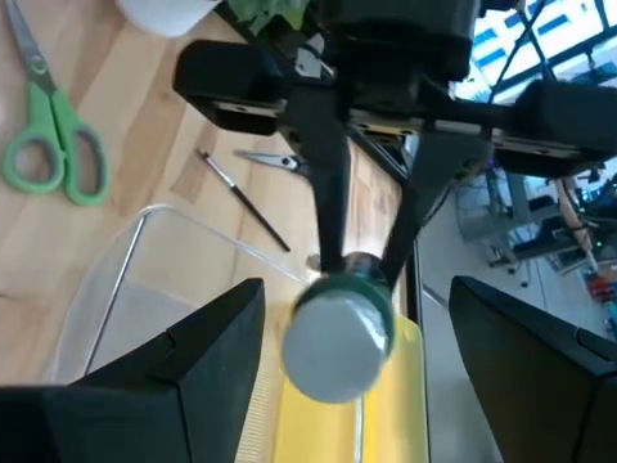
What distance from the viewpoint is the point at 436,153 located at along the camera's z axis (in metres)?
0.168

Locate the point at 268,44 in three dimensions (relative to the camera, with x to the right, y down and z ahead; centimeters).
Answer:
(-5.6, -26.2, 58.7)

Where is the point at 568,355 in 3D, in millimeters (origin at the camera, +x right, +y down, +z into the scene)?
(41, 19, 63)

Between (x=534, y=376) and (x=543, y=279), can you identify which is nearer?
(x=534, y=376)

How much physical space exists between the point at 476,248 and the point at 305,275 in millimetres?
3624

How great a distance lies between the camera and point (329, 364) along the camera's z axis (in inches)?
4.54

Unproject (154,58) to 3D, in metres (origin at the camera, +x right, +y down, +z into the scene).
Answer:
(-0.160, -0.181, 0.444)

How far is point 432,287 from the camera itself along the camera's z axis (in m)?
2.855

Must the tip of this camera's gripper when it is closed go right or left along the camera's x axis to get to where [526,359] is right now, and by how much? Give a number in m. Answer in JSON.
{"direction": "right", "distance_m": 0.023}

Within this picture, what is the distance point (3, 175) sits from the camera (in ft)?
1.001

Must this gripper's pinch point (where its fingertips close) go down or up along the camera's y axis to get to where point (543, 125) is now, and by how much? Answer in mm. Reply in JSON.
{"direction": "up", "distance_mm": 59}

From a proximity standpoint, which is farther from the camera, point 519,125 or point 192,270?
point 192,270

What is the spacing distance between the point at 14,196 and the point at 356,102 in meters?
0.266

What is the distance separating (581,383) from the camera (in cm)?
5.9

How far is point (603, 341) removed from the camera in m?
0.067

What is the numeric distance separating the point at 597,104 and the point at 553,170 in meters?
0.045

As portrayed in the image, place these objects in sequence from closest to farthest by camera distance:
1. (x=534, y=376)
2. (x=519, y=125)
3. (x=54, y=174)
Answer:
(x=534, y=376) < (x=519, y=125) < (x=54, y=174)

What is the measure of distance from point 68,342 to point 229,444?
0.901ft

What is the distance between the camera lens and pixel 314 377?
11.6 centimetres

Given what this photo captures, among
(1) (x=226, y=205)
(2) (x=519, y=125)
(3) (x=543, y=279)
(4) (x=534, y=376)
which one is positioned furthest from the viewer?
(3) (x=543, y=279)

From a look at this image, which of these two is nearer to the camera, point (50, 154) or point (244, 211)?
point (50, 154)

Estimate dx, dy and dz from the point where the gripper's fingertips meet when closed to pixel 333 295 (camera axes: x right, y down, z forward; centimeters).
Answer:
(-0.9, 0.0, 1.0)

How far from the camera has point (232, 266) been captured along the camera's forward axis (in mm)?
439

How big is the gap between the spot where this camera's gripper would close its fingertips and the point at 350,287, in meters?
0.022

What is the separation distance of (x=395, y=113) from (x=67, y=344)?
0.904 feet

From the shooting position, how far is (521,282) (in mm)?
4120

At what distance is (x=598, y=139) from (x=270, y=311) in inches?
14.35
